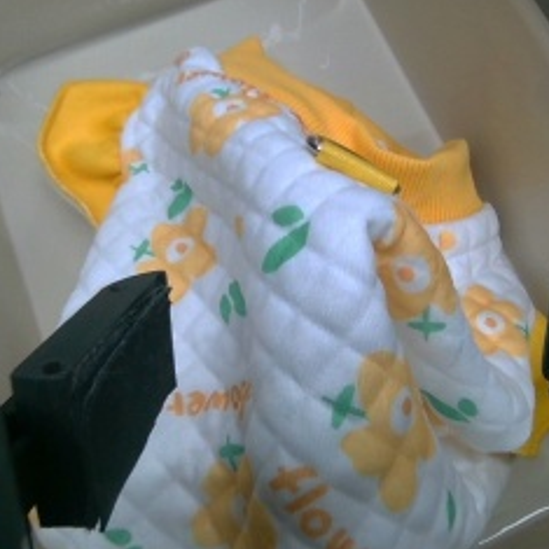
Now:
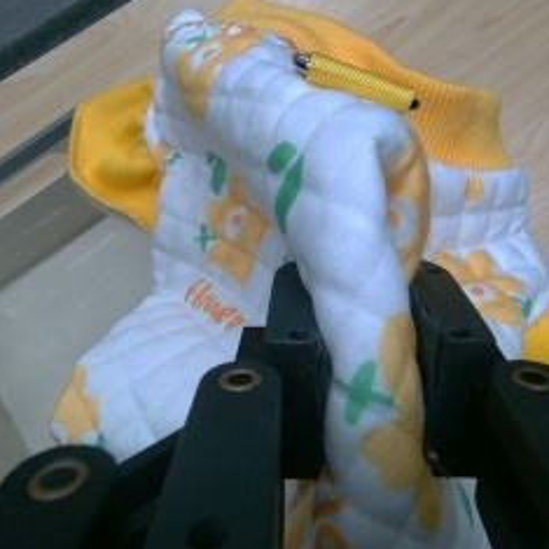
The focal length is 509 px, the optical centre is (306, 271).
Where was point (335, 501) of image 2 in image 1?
moved
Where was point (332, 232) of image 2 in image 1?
moved
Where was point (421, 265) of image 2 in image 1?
moved
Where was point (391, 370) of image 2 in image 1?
moved
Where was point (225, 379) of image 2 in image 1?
on the gripper
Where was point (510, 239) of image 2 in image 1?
moved
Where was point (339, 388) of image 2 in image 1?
moved
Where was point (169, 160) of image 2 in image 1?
moved
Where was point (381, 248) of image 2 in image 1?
moved
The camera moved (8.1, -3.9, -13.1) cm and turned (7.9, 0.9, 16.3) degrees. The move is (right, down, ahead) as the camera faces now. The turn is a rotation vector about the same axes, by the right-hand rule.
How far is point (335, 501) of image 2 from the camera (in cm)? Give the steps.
In image 1: it moved, so can't triangulate
Estimated depth ≈ 8.2 cm
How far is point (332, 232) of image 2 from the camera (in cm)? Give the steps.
In image 1: it moved, so can't triangulate
Estimated depth ≈ 8.3 cm
